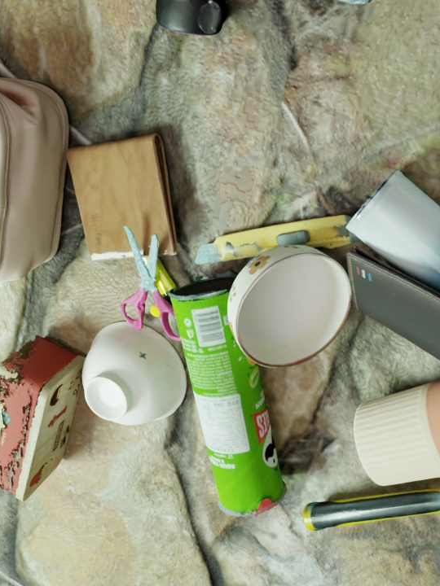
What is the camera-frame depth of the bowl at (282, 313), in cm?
66.5
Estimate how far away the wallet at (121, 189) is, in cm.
71.5
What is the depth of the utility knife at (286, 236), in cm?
68.8
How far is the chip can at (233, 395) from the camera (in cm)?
73.0
